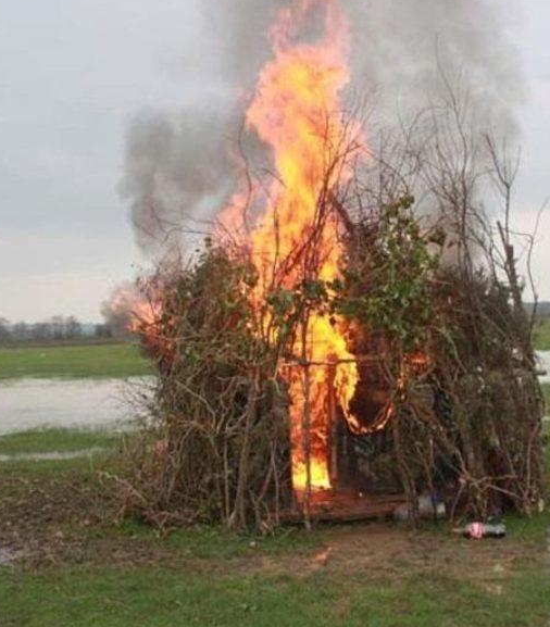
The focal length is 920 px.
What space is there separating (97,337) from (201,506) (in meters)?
59.8

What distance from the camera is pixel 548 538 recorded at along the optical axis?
329 inches

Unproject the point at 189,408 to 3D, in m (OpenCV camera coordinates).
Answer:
(-0.86, 0.95, 9.26)

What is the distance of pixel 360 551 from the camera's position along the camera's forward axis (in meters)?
8.09

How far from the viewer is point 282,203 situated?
972 cm

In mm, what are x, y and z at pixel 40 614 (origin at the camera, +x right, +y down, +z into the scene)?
(-1619, 2081, 6423)

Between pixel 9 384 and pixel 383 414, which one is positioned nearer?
pixel 383 414

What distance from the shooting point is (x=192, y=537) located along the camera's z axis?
8669 millimetres

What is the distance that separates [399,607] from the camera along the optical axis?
631 centimetres

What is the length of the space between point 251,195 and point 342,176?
3.58 feet

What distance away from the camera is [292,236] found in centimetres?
945

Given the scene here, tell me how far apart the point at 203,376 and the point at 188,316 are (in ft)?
2.31

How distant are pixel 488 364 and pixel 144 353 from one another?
12.9 feet

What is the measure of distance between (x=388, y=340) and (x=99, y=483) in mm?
4270

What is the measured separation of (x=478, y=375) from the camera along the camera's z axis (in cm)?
907

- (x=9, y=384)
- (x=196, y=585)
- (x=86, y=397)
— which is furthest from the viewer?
(x=9, y=384)

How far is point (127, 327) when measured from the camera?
11.3m

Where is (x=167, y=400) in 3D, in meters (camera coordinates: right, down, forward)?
(-1.10, 0.89, 9.46)

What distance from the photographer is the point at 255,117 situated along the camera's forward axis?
1015 centimetres

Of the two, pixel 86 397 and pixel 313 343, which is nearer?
pixel 313 343

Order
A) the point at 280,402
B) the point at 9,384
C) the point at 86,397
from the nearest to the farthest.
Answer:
the point at 280,402 < the point at 86,397 < the point at 9,384

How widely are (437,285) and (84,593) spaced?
4.46m

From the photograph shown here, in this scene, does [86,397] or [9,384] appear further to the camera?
[9,384]
